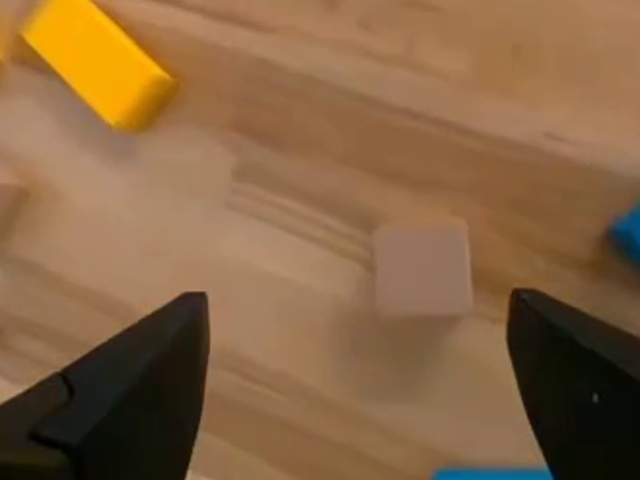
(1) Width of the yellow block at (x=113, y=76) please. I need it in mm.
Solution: 31 mm
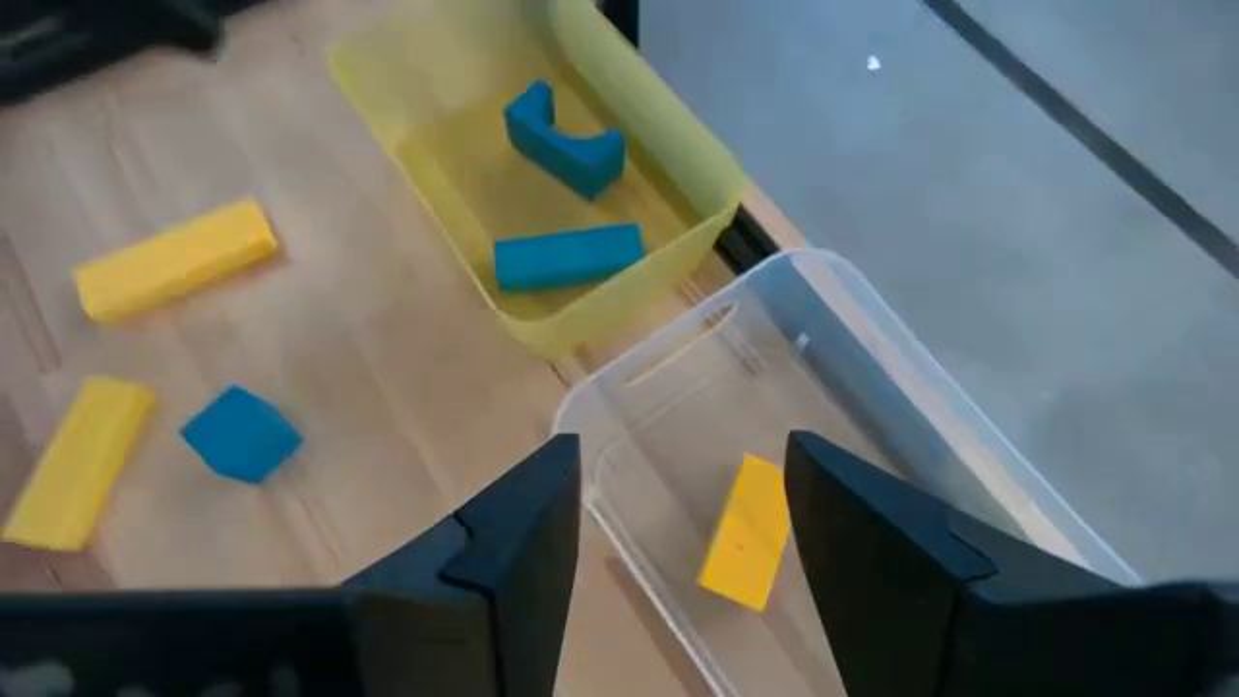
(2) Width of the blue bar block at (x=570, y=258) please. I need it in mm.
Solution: 28 mm
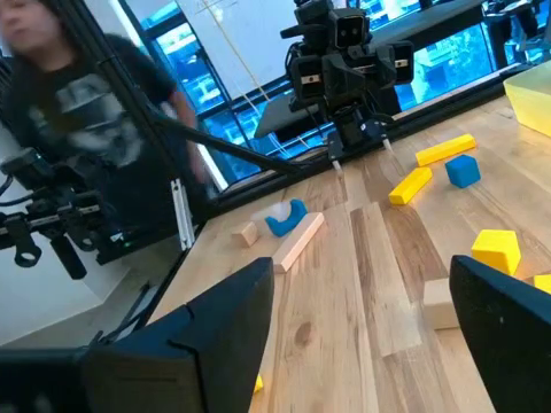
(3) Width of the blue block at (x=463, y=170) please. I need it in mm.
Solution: 38 mm
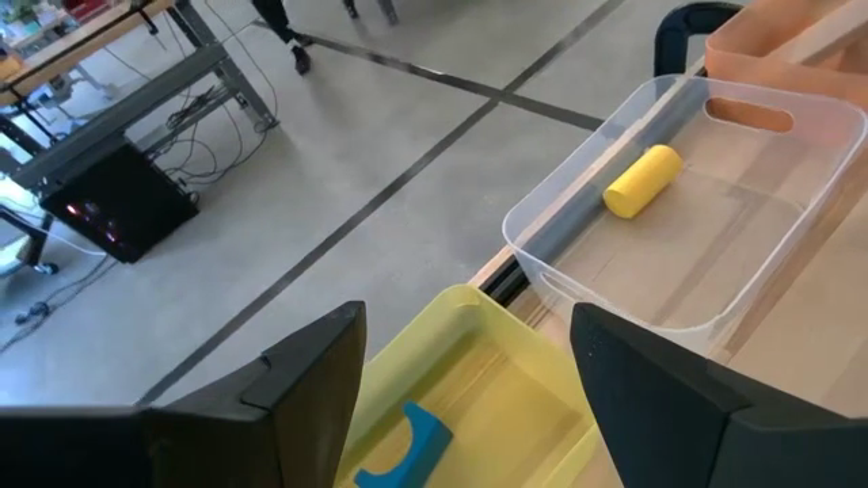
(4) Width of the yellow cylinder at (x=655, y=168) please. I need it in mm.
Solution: 30 mm
